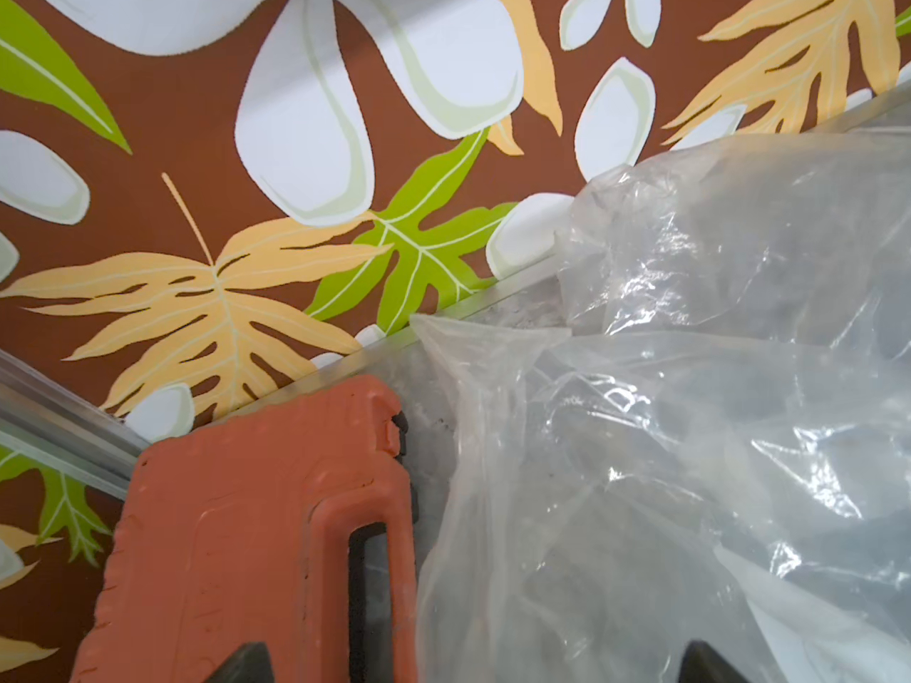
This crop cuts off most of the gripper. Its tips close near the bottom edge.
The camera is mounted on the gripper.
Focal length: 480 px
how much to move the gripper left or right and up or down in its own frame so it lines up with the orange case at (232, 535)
In gripper coordinates, pointing the fingers straight at the orange case at (232, 535) calls for a shift of 5.4 inches left and 4.0 inches down.

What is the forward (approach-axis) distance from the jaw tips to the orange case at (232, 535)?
Moving straight along its axis, the tool tip reaches the level of the orange case at (232, 535) after 6.0 inches.

